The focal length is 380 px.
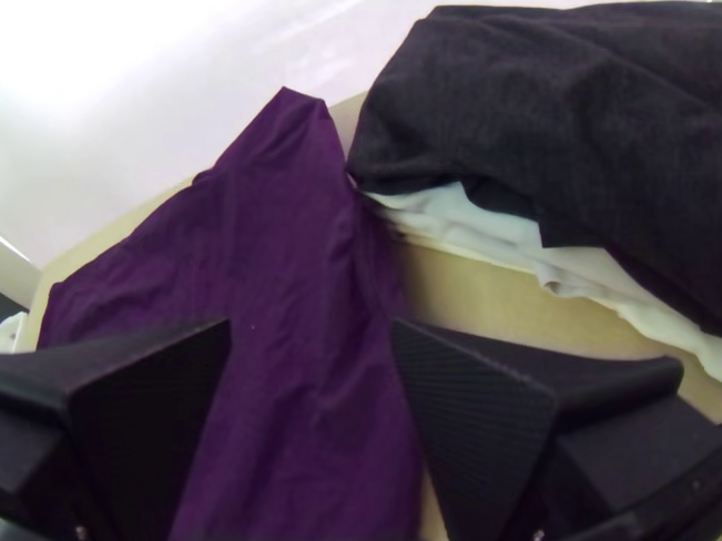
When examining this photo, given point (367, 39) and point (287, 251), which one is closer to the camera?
point (287, 251)

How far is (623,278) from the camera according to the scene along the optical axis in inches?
6.17

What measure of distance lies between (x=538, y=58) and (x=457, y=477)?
18.1 cm

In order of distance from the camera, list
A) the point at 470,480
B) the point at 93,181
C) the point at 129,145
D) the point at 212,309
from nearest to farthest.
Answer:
the point at 470,480
the point at 212,309
the point at 129,145
the point at 93,181

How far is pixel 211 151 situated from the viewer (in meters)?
0.611

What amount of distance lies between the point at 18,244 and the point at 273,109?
1059 mm

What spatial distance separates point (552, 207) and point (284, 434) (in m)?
0.214

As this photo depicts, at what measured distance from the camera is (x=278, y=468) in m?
0.232

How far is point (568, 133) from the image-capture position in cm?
13.7

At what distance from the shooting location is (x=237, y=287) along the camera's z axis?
1.082ft

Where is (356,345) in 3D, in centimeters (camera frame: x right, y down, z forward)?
(-0.2, 4.6, 23.1)

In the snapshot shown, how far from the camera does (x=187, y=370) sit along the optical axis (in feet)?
0.234

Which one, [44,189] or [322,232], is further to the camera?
[44,189]

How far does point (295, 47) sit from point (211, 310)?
38.0cm

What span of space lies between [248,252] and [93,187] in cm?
58.3

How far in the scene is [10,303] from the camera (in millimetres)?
1177

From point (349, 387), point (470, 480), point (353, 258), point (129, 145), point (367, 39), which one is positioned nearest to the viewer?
point (470, 480)

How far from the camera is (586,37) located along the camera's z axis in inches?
5.54

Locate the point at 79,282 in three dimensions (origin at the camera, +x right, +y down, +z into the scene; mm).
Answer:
(-460, 32, 505)

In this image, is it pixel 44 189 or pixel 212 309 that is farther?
pixel 44 189

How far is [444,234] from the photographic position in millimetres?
247

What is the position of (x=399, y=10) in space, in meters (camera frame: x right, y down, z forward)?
(0.063, -0.347, 0.427)

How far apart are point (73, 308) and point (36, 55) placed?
43.5 cm
